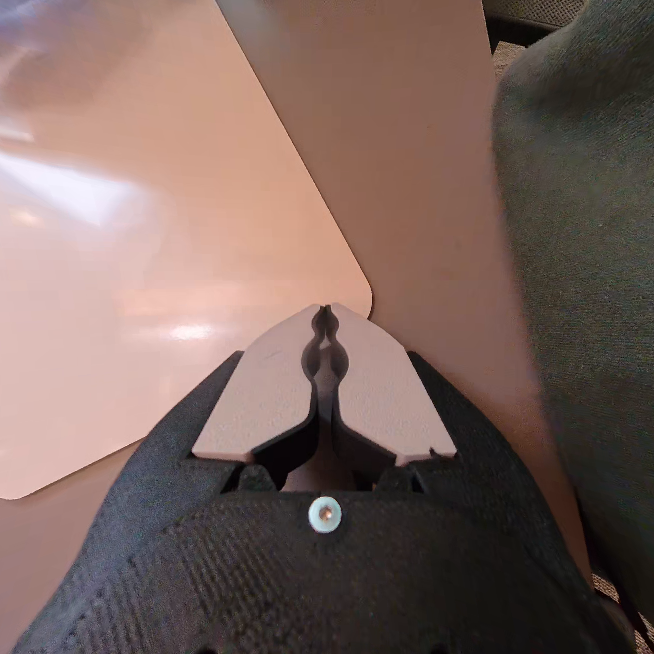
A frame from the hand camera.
The camera's distance to point (146, 48) comes out to 7.4 inches.
From the look of it, point (183, 139) is 6.8 inches from the camera.
Of point (407, 521) and point (245, 30), the more distant from the viewpoint is point (245, 30).
The distance from the camera to point (109, 84) is 7.2 inches.
The z-distance from the camera to point (244, 250) is 6.2 inches.
The camera is separated from point (305, 123) by 6.7 inches.
